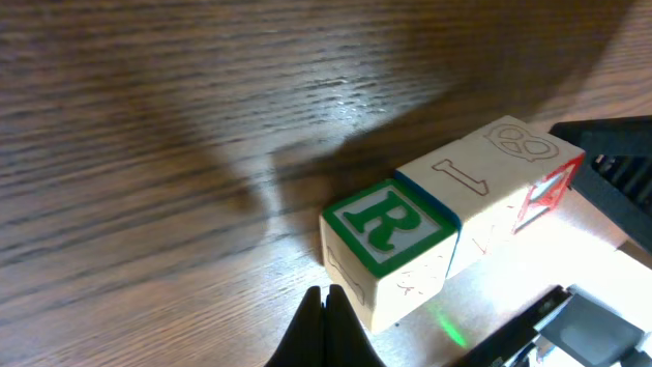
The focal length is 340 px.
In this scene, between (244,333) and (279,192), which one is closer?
(279,192)

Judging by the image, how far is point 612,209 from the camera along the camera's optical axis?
0.124 meters

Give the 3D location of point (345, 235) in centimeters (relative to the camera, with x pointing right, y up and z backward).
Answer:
(0.5, -1.5, -9.6)

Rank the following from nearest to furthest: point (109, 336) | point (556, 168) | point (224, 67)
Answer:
point (224, 67) → point (109, 336) → point (556, 168)

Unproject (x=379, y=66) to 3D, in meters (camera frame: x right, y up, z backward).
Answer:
(0.014, 0.030, -0.087)

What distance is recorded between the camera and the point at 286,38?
0.070 meters

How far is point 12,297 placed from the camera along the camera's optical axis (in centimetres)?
6.8

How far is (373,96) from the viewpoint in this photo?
0.092 meters

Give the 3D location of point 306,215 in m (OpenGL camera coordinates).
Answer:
(-0.006, -0.010, -0.103)

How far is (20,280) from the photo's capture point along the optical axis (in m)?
0.068

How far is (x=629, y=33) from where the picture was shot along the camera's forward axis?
0.510 feet

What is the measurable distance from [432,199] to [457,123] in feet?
0.118

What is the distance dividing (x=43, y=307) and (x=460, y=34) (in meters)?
0.125

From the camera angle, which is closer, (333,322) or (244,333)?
(333,322)

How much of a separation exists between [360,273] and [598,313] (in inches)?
96.40

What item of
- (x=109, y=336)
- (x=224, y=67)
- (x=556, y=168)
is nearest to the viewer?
(x=224, y=67)

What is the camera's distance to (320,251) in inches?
4.61

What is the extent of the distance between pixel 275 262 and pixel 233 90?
58 millimetres

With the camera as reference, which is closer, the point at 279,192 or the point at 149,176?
the point at 149,176

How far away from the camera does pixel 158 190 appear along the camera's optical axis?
0.073m

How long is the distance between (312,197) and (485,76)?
0.073 m

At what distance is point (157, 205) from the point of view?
7.5 centimetres

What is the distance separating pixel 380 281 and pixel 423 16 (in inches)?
2.71
